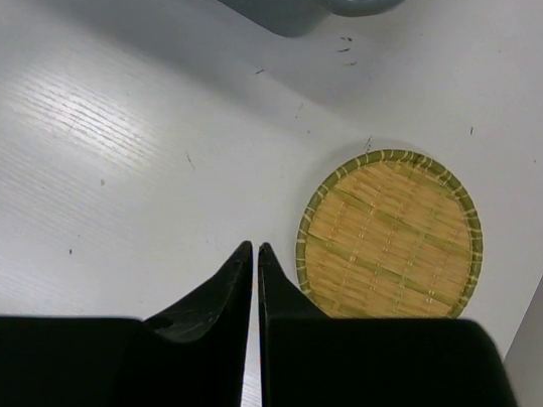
Operator: Are my fingertips within 10 centimeters of the round woven disc?
[A] No
[B] Yes
Robot: [A]
